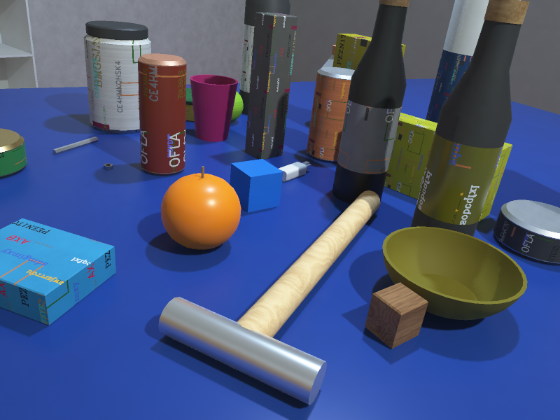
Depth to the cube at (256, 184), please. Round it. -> 49 cm
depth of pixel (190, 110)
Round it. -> 76 cm
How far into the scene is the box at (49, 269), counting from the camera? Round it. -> 33 cm
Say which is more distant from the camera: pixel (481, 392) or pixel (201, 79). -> Pixel (201, 79)
